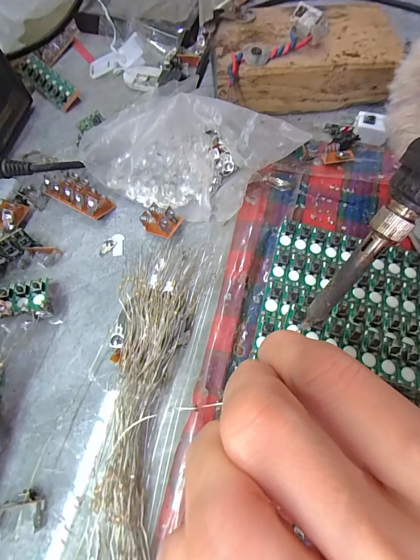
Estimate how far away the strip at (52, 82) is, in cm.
27.7
